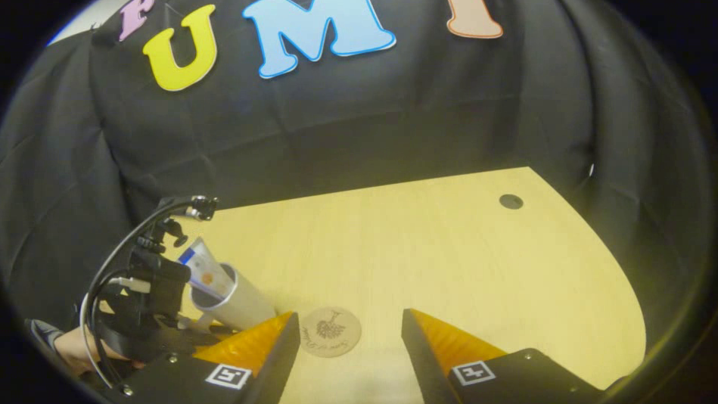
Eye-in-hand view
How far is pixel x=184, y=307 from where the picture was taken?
14.5 in

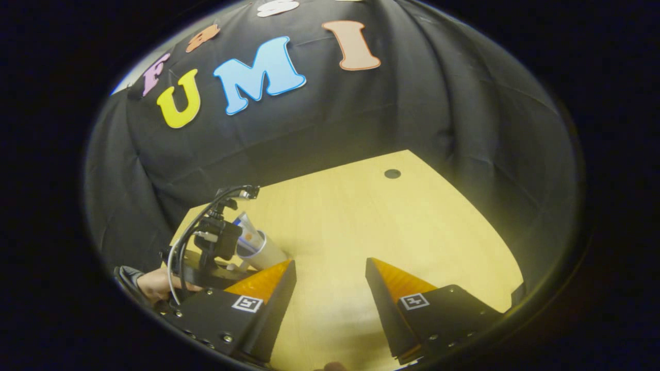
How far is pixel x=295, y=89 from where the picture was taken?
19.5 in

